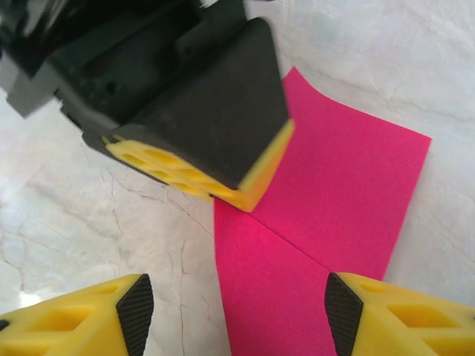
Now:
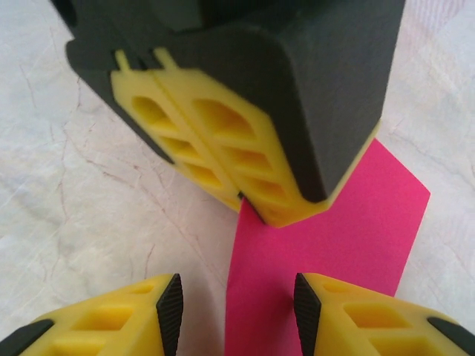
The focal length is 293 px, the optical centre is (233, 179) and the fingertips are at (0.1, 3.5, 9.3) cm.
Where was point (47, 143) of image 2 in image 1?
[100, 184]
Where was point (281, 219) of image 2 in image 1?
[242, 204]
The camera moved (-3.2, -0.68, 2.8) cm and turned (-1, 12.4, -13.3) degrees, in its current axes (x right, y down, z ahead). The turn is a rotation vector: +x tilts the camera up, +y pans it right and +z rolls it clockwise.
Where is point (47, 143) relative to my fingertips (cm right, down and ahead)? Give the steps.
Match in image 1: (100, 184)
Lens distortion: small
Without the rotation = (100, 184) rotated by (1, -12.4, 13.3) degrees = (18, 136)
Parallax in x = 18 - 47 = -29 px
Pixels from centre = 18 - 233 = -215 px
Depth = (focal length * move right - pixels from centre * move ahead) / parallax = (293 * (-3.2) - (-215) * 2.8) / (-29) = (-937.6 - (-602)) / (-29) = -335.6 / (-29) = 11.6 cm
Right of the camera = (x - centre x) * depth / focal length = (47 - 233) * 11.6 / 293 = -7.4 cm
Down from the camera = (y - centre y) * depth / focal length = (143 - 179) * 11.6 / 293 = -1.4 cm
From the fingertips = (right, down, depth) - fingertips = (-7.4, -1.4, 11.6) - (0.1, 3.5, 9.3) = (-7.5, -4.9, 2.3) cm
Between the fingers? no
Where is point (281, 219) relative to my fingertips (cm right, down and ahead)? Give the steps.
Match in image 1: (242, 204)
Lens distortion: small
Without the rotation = (242, 204) rotated by (1, -12.4, 13.3) degrees = (173, 193)
Parallax in x = 173 - 281 = -108 px
Pixels from centre = 173 - 233 = -60 px
Depth = (focal length * move right - pixels from centre * move ahead) / parallax = (293 * (-3.2) - (-60) * 2.8) / (-108) = (-937.6 - (-168)) / (-108) = -769.6 / (-108) = 7.1 cm
Right of the camera = (x - centre x) * depth / focal length = (281 - 233) * 7.1 / 293 = 1.2 cm
Down from the camera = (y - centre y) * depth / focal length = (219 - 179) * 7.1 / 293 = 1.0 cm
From the fingertips = (right, down, depth) - fingertips = (1.2, 1.0, 7.1) - (0.1, 3.5, 9.3) = (1.1, -2.5, -2.2) cm
Between the fingers? no
